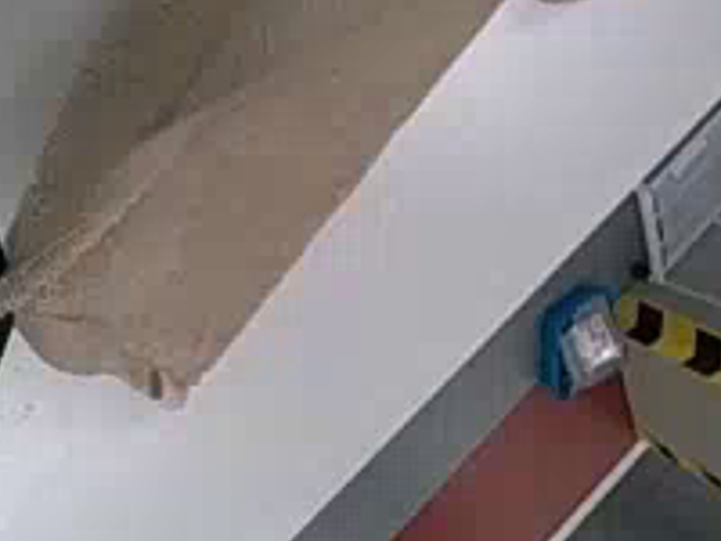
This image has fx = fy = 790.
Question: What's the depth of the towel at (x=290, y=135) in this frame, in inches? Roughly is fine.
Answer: 17in, roughly.

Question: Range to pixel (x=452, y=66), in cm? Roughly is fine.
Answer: Looks like 50cm.

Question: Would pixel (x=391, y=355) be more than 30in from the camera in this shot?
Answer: no

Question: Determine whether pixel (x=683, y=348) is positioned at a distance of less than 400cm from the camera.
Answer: yes

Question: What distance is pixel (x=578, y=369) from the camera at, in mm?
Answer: Roughly 2263mm.

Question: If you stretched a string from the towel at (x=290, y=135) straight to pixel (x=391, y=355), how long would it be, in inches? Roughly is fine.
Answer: They're about 8in apart.

